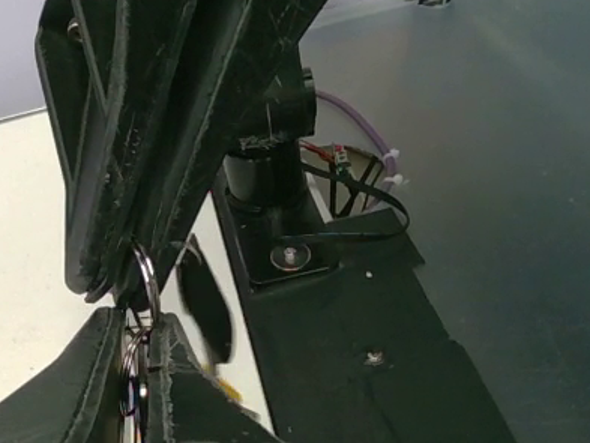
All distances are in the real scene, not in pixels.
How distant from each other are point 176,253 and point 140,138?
2.6cm

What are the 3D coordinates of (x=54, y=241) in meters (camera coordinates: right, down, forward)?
(-0.212, 0.017, 0.550)

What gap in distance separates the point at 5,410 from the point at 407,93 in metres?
0.62

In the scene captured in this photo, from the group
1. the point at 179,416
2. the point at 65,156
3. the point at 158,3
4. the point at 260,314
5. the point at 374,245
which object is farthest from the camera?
the point at 374,245

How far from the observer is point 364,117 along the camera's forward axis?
2.101 ft

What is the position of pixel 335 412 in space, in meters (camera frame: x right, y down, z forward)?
(0.024, 0.120, 0.417)

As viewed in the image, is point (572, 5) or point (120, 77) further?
point (572, 5)

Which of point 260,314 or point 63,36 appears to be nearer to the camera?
point 63,36

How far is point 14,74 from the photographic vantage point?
2.405 ft

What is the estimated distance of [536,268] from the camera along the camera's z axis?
0.50 metres

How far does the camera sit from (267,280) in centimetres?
49.5

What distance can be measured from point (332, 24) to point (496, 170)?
29.5 centimetres

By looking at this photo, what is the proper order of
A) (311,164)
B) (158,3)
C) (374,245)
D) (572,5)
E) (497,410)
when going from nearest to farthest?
(158,3) < (497,410) < (374,245) < (311,164) < (572,5)

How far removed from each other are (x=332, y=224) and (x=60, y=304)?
0.23 m

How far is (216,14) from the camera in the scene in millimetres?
132

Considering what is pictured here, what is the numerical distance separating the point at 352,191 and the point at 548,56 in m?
0.26

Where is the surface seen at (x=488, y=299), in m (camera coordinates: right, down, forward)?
(0.129, 0.054, 0.478)

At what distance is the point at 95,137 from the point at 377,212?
420 mm

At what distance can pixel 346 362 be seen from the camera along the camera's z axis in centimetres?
44.4

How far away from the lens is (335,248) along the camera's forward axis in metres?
0.52

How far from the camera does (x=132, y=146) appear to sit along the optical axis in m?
0.13

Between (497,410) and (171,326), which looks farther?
(497,410)

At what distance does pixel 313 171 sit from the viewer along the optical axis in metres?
0.57
